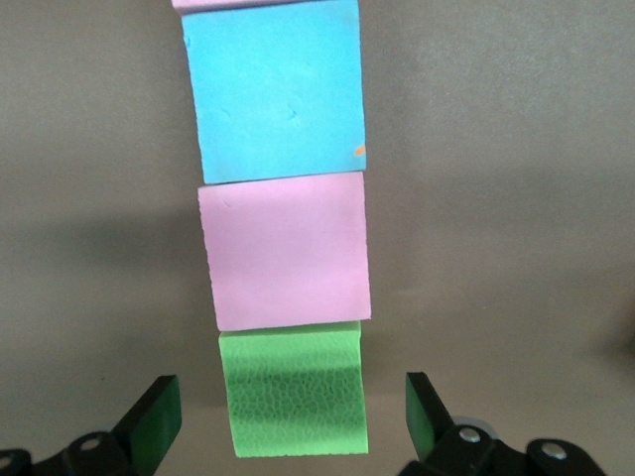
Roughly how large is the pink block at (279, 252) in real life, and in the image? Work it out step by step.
Actual span ≈ 6.0 cm
Endpoints: (208, 259), (365, 245)
Span in the image = √((365 - 208)² + (259 - 245)²) = 158 px
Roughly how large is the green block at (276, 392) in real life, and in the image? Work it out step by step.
Actual span ≈ 5.8 cm
Endpoints: (228, 395), (362, 387)
Span in the image = √((362 - 228)² + (395 - 387)²) = 134 px
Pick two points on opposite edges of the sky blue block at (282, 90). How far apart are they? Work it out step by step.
Actual span ≈ 5.8 cm
Endpoints: (194, 98), (361, 83)
Span in the image = √((361 - 194)² + (98 - 83)²) = 168 px
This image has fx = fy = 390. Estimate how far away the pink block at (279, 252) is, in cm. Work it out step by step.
Depth = focal length × actual span / span in the image = 390 × 6.0 / 158 = 14.8 cm
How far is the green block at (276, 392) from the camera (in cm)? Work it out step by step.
Depth = focal length × actual span / span in the image = 390 × 5.8 / 134 = 16.9 cm
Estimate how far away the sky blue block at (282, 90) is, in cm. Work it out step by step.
Depth = focal length × actual span / span in the image = 390 × 5.8 / 168 = 13.5 cm
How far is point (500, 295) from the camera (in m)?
0.211
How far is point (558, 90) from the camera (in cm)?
18.7
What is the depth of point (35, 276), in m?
0.214
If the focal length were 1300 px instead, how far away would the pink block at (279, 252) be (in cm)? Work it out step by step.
Depth = focal length × actual span / span in the image = 1300 × 6.0 / 158 = 49.4 cm
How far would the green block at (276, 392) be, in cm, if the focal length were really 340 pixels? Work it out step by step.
Depth = focal length × actual span / span in the image = 340 × 5.8 / 134 = 14.7 cm
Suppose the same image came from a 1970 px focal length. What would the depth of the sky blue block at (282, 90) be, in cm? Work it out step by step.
Depth = focal length × actual span / span in the image = 1970 × 5.8 / 168 = 68.0 cm
